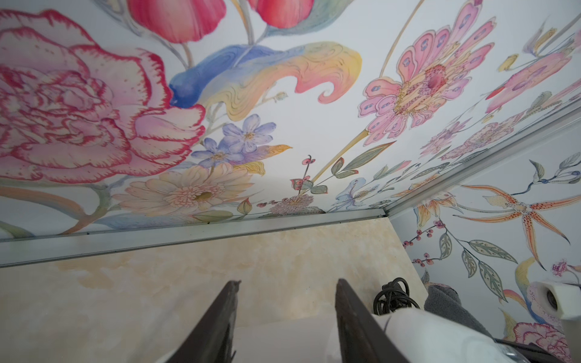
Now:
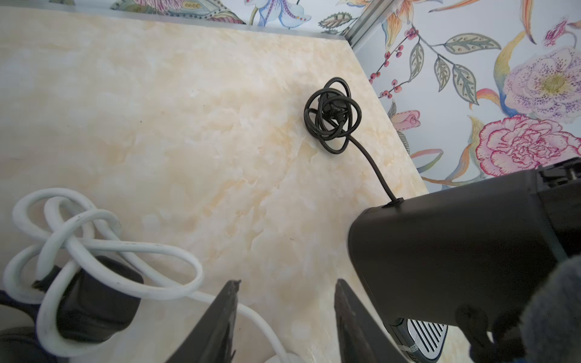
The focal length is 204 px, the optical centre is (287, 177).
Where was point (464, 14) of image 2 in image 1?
[482, 228]
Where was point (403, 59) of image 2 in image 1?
[433, 240]
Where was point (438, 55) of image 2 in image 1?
[464, 249]
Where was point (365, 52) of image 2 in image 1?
[400, 223]
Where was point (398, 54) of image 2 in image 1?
[428, 235]
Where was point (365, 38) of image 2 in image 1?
[399, 213]
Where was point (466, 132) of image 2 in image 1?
[500, 323]
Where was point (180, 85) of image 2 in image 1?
[300, 285]
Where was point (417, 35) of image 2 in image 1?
[444, 227]
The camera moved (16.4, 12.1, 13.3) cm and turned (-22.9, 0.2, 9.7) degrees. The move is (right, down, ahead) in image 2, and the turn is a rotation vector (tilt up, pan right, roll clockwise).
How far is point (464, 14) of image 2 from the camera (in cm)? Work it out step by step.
Match in image 1: (482, 228)
Lens distortion: small, but non-square pixels can throw off triangulation
Estimated depth ≈ 40.2 cm
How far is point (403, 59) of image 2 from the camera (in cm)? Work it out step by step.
Match in image 1: (433, 240)
Lens distortion: small, but non-square pixels can throw off triangulation
Estimated depth ≈ 50.0 cm
